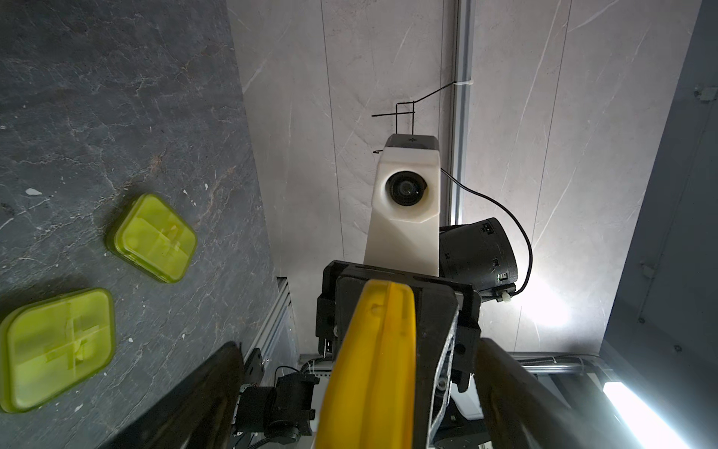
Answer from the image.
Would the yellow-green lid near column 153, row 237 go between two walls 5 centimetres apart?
no
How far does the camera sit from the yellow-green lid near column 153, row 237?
approximately 28.0 centimetres
